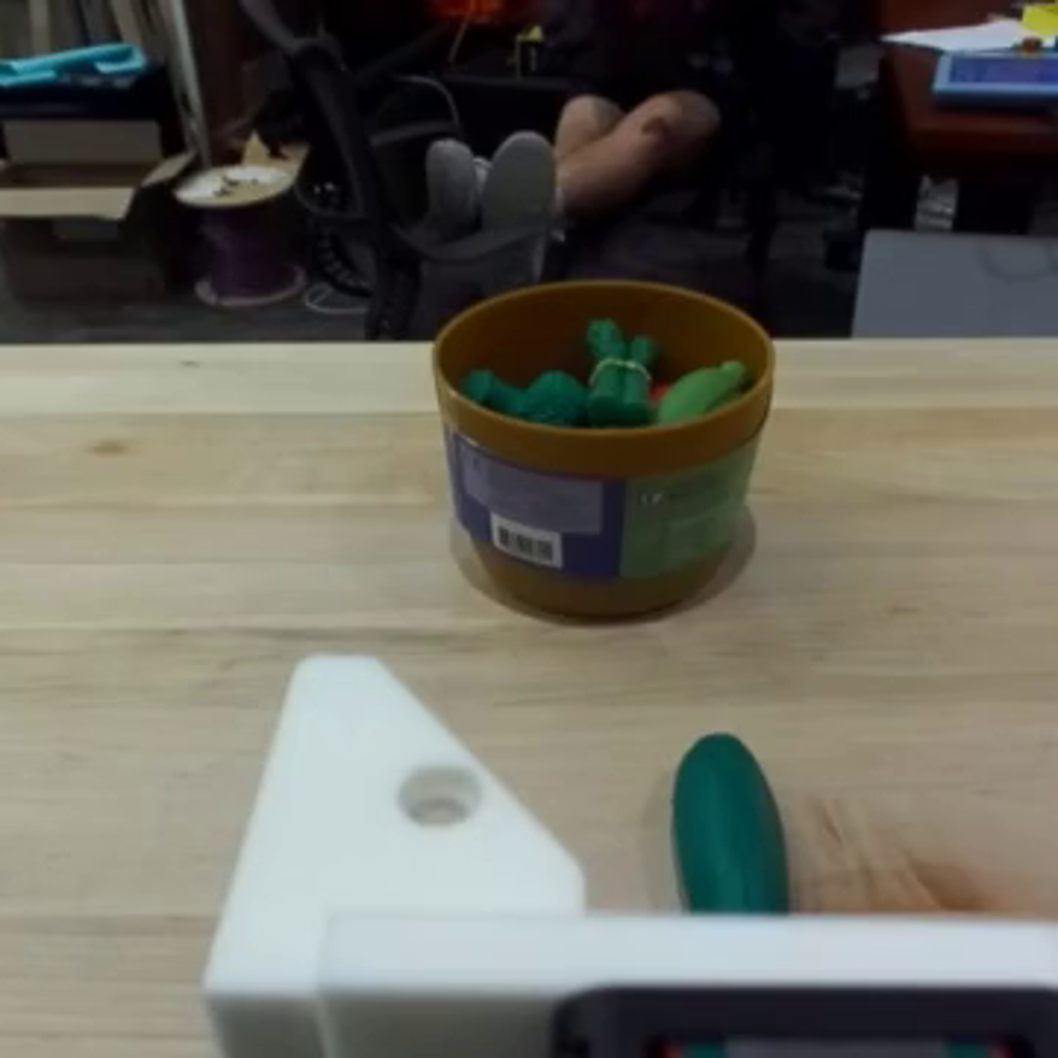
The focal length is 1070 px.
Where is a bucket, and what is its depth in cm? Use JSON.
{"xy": [598, 509], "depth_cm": 40.5}
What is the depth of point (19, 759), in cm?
39.4
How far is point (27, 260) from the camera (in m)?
2.823
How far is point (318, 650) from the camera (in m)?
0.439
